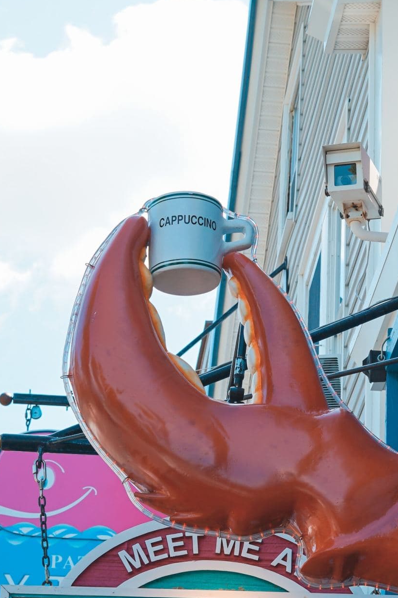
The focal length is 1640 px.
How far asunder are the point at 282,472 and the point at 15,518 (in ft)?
26.3

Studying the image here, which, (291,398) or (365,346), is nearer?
(291,398)

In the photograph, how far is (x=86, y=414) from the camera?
4.42 meters

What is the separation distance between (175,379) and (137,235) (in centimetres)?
51

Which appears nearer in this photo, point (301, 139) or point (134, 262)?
point (134, 262)

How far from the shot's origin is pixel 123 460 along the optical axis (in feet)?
14.3

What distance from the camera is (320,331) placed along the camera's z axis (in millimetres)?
6470

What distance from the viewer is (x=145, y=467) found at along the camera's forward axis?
4.33m

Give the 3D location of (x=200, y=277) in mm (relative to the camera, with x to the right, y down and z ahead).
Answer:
(4, -60, 4653)

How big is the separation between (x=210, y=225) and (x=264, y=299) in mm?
268

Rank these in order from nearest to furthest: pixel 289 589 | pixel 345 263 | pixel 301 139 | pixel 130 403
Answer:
pixel 130 403 < pixel 289 589 < pixel 345 263 < pixel 301 139

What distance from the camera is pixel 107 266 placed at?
459 cm

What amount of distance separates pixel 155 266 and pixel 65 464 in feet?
27.4

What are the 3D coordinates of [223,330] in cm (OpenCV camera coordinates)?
(34, 43, 2250)

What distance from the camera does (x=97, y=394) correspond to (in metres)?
4.37

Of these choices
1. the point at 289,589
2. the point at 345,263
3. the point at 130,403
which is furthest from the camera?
the point at 345,263

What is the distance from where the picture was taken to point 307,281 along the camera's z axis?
14530 mm

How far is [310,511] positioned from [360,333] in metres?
5.12

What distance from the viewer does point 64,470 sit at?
12.8m

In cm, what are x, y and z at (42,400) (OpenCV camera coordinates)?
(-64, 41, 679)

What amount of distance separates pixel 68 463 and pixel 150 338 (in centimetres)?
855

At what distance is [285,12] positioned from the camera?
17.4 m
